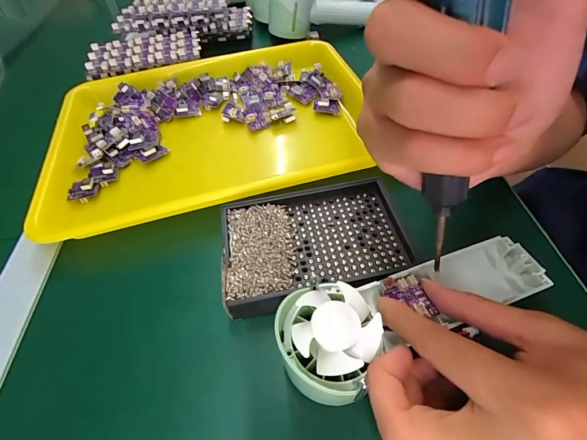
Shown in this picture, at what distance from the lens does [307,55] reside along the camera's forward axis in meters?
0.421

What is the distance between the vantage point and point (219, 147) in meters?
0.352

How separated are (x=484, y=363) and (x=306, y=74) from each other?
13.76 inches

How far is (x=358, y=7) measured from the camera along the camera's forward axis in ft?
1.556

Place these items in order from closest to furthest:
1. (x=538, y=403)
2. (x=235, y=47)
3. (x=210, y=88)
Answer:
1. (x=538, y=403)
2. (x=210, y=88)
3. (x=235, y=47)

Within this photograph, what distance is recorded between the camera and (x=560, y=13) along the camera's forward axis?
0.118 metres

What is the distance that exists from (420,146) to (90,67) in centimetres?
44.1

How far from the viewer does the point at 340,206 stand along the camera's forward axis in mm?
266

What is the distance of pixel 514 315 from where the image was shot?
0.540 feet

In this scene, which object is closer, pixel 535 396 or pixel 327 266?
pixel 535 396

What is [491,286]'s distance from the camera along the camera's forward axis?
0.705 feet

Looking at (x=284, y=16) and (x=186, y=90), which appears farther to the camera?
(x=284, y=16)

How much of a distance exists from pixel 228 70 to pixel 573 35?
0.370 metres

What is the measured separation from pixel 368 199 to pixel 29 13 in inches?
46.74

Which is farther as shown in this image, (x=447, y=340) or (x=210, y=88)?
(x=210, y=88)

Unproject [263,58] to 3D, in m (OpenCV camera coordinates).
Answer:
(-0.040, -0.212, 0.416)

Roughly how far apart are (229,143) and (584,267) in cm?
36.9

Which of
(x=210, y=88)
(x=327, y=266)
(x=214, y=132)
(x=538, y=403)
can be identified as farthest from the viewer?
(x=210, y=88)

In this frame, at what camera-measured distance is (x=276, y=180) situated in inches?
10.75

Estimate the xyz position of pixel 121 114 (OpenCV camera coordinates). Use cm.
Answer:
(-19.3, -11.8, 35.4)

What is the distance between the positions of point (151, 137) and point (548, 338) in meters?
0.355

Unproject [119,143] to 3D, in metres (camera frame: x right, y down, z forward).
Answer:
(-0.180, -0.079, 0.327)

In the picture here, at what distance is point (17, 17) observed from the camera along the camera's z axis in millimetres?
846
